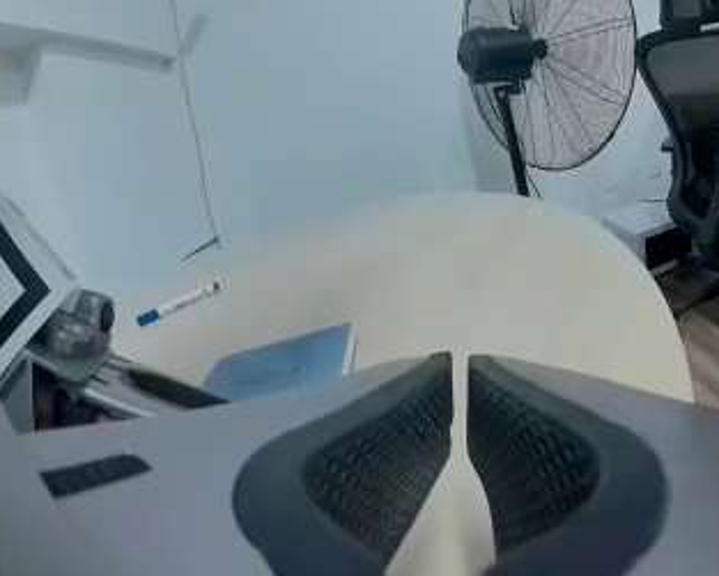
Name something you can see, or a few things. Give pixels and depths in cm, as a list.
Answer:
- notebook [281, 361]: 35.7 cm

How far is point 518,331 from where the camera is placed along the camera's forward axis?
0.933 feet

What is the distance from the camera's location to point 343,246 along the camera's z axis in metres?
0.650

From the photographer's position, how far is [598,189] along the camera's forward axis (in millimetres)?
1414

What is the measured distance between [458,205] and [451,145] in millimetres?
945

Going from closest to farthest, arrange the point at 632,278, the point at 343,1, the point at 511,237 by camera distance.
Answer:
the point at 632,278 < the point at 511,237 < the point at 343,1

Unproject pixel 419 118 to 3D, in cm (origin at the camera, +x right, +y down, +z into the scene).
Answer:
(24.2, -74.5, 139.6)

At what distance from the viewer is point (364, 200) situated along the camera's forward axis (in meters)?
1.616

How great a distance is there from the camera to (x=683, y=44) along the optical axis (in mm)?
456

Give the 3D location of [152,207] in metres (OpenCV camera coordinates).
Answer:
(-0.792, -0.254, 1.278)

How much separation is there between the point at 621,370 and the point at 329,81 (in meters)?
1.555

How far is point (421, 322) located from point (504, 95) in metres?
0.863

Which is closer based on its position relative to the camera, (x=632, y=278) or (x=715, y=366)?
(x=632, y=278)

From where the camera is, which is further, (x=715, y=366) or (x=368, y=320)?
(x=715, y=366)

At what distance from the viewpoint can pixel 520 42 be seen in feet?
2.353

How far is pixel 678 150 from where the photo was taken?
699mm

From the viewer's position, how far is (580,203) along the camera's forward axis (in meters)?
1.463

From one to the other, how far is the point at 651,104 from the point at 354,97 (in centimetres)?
152.3
